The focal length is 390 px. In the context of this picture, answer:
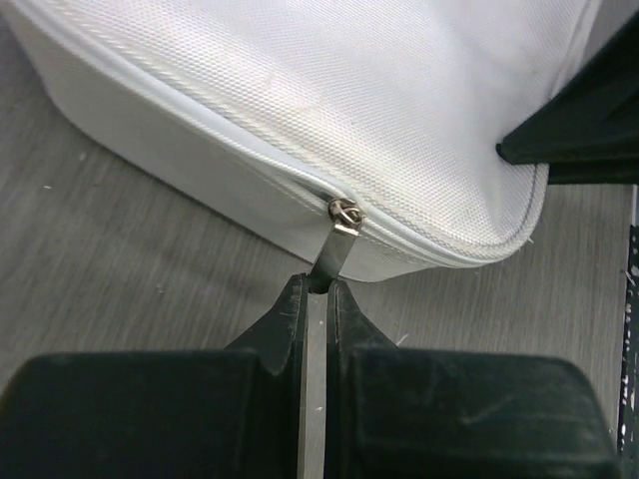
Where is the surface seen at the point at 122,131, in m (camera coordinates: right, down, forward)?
(-0.082, -0.046, 0.162)

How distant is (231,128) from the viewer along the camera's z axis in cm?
12.5

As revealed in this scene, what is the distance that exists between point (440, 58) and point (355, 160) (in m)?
0.070

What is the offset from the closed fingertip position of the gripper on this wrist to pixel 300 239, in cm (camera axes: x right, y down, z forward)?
(-0.7, -1.8, 3.2)

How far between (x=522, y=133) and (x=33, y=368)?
0.181 meters

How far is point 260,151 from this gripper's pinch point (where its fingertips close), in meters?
0.054

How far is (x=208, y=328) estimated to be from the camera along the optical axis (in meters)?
0.197

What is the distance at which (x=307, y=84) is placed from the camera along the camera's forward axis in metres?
0.134

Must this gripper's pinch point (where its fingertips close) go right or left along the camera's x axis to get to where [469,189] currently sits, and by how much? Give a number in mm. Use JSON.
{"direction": "right", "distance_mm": 61}

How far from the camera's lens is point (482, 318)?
0.249 m

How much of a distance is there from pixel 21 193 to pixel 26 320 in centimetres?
6.0

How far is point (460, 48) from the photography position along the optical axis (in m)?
0.170

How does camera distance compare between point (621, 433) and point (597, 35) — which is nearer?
point (621, 433)

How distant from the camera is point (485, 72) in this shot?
6.77 inches

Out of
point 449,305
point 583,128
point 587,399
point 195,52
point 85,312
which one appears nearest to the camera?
point 587,399

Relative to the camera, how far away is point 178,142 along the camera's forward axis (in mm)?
143

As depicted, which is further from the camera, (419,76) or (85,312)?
(85,312)

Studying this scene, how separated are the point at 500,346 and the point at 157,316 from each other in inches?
8.13

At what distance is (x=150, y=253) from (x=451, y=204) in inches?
5.67

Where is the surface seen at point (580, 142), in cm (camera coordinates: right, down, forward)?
(9.9, -3.8, 14.7)

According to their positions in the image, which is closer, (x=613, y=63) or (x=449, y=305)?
(x=613, y=63)

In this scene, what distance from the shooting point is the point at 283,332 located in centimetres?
9.1

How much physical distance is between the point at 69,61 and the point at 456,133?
0.142 meters

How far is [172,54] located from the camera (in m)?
0.120

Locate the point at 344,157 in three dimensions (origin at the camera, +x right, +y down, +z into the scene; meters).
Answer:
(0.009, -0.028, 0.132)

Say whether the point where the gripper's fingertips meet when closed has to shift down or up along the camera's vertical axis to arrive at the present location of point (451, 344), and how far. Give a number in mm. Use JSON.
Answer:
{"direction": "down", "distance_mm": 46}

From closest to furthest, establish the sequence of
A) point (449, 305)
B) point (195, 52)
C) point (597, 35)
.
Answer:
1. point (195, 52)
2. point (449, 305)
3. point (597, 35)
